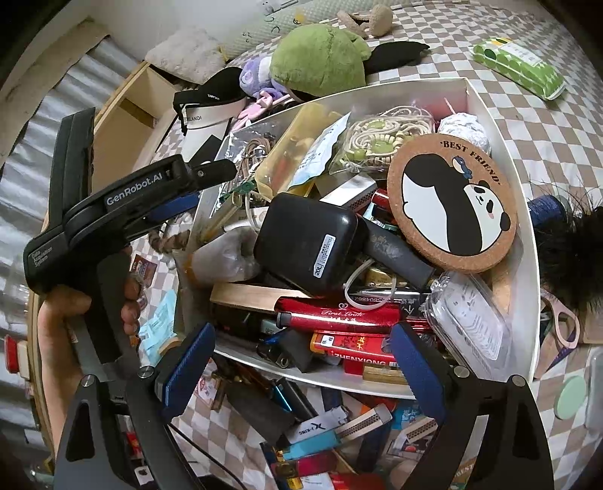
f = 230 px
**distance camera the panda cork coaster located at (452,203)
Round it. Say it as you would aloud.**
twelve centimetres

**distance camera the black case located at (307,248)
Round it. Say it as you would aloud.**
fourteen centimetres

**distance camera the spot at (358,104)
Round it. Say it as you would aloud.**
twenty centimetres

**distance camera the spot at (359,216)
Round it. Say it as you would aloud.**
thirteen centimetres

**distance camera the spot at (106,228)
Round it. Say it as you would aloud.**
nine centimetres

**distance camera the spot at (328,437)
Round it. Say it as you would aloud.**
eighteen centimetres

**Relative to the camera, is the spot at (466,263) farther off than the spot at (368,302)? Return a boolean.**
false

**Can you tell how far the spot at (340,155) is from the camera? Round it. Say it as you would aloud.**
seventeen centimetres

